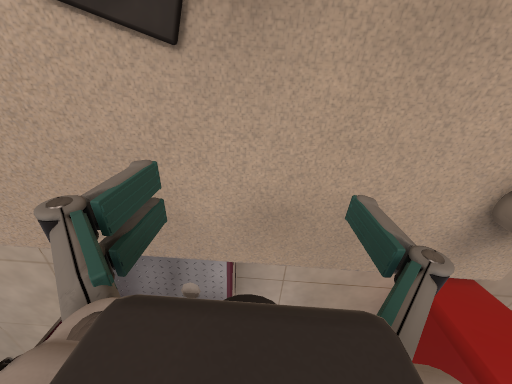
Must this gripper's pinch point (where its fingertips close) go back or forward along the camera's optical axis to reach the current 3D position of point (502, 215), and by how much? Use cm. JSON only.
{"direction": "forward", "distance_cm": 10.8}

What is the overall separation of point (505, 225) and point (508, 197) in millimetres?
34

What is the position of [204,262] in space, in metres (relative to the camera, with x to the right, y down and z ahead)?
(-0.165, 0.226, 0.654)

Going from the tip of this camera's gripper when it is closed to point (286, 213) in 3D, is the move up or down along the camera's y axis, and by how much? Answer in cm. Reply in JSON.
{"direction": "down", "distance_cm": 2.3}

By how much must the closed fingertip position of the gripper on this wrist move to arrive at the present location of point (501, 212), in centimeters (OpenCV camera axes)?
(29.1, 1.9, 10.9)

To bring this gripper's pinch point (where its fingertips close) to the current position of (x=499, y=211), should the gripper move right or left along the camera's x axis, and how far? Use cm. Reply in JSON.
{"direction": "right", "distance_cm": 29.2}

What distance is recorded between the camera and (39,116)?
217 millimetres

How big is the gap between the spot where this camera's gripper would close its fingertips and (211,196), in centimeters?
13.7

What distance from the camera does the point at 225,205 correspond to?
263 millimetres

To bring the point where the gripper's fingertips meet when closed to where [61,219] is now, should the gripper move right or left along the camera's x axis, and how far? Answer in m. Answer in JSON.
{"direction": "left", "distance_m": 0.067}

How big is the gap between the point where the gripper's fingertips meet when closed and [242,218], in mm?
144

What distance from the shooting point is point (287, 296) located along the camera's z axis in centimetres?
109.7

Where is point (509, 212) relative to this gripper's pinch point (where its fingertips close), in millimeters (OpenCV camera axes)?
(290, 18, 100)

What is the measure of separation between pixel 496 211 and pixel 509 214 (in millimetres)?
15

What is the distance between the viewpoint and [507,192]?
0.241 meters

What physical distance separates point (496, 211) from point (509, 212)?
14 mm

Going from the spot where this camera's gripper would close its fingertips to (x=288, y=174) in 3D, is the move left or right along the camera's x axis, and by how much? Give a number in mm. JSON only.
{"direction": "right", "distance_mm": 38}

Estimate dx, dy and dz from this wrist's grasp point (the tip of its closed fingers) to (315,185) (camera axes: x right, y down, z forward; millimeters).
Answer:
(72, -13, 113)

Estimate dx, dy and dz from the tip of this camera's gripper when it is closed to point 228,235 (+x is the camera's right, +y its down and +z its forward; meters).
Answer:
(-0.039, 0.056, 0.155)

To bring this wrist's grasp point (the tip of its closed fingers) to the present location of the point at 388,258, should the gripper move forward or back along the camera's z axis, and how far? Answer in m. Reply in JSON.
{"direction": "back", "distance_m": 0.041}
